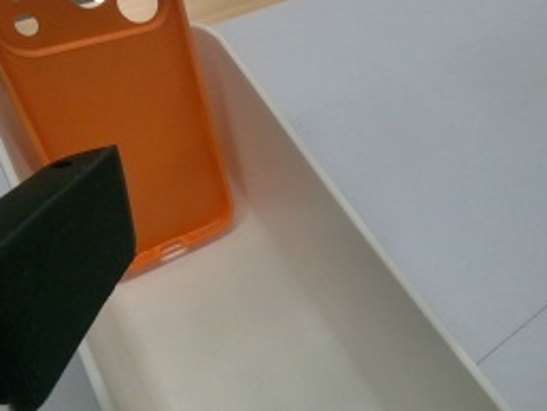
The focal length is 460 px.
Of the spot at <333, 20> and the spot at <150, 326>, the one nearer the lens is the spot at <150, 326>.
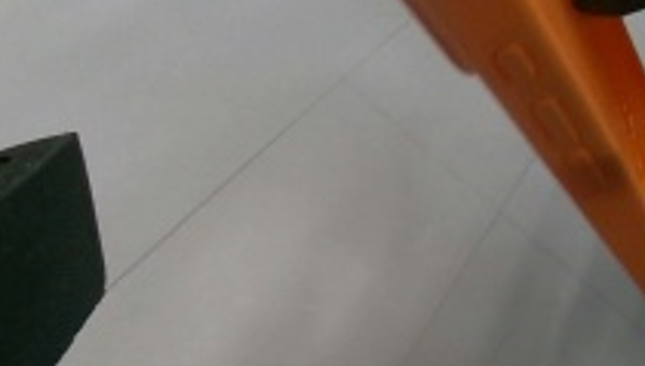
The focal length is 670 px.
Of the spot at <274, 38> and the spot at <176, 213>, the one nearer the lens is the spot at <176, 213>.
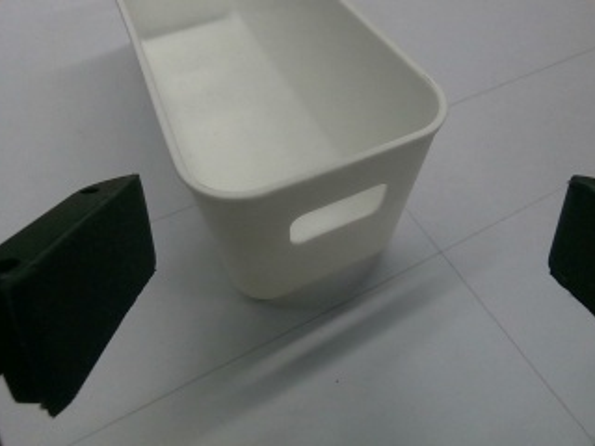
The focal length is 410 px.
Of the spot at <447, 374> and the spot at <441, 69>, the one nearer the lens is the spot at <447, 374>.
